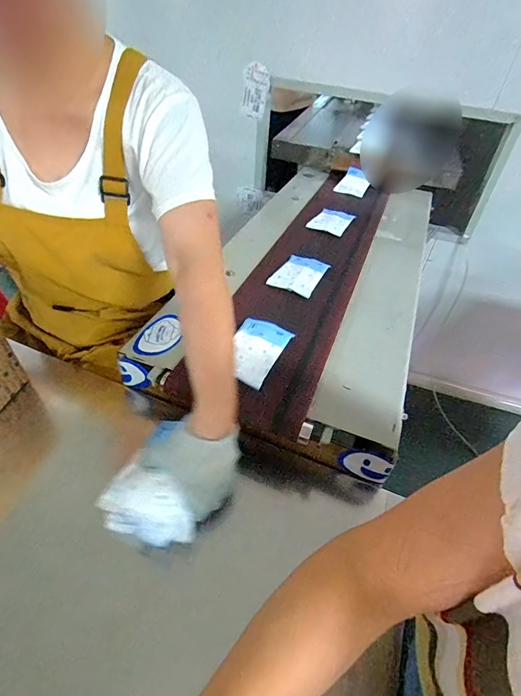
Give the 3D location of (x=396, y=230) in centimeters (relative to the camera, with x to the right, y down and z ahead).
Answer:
(43.7, -37.7, 119.6)

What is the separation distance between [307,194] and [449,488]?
100.8 centimetres

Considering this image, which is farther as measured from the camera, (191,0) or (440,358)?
(440,358)

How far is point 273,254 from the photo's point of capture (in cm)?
97.7

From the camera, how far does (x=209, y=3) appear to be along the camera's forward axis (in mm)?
1018

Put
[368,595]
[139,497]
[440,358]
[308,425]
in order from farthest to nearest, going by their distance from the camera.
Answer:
[440,358]
[308,425]
[139,497]
[368,595]

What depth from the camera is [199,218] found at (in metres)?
0.466

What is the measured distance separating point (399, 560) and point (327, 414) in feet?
0.766

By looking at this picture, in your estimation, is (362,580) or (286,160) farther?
(286,160)

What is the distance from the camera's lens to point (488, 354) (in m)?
1.440

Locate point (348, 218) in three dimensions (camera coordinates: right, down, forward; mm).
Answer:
(218, -319, 921)

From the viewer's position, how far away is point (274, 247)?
0.982 meters

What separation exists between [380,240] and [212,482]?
1.061 meters

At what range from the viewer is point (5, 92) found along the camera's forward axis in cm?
52.6

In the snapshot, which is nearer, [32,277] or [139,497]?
[139,497]

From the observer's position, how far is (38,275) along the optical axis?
1.919ft

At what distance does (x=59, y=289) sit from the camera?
0.601m

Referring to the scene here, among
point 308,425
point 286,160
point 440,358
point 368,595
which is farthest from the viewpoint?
point 440,358

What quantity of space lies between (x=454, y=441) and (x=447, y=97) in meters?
1.044

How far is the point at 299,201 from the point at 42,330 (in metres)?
0.746

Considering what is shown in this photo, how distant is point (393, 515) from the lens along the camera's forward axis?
1.011 ft

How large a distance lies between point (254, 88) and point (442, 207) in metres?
0.652

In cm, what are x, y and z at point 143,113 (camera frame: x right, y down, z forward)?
(-14.5, -29.0, 46.0)
